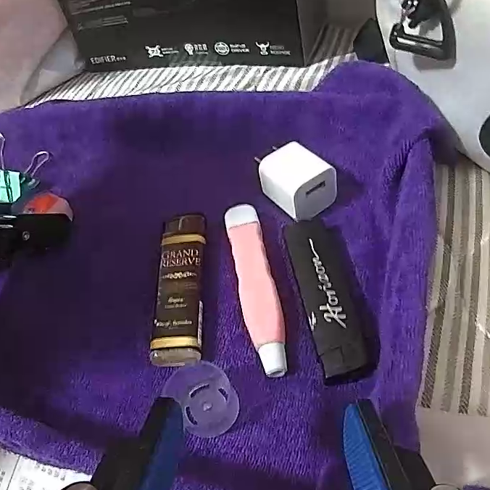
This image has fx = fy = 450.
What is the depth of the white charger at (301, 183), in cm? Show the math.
Physical size ≈ 4.0 cm
Endpoints: (267, 155), (329, 206)
Apparent size = √((329 − 267)² + (206 − 155)²) = 80 px
Depth = focal length × physical size / apparent size = 450 × 4.0 / 80 = 22.5 cm
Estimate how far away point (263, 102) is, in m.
0.235
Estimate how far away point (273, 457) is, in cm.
16.5
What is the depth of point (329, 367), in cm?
17.0
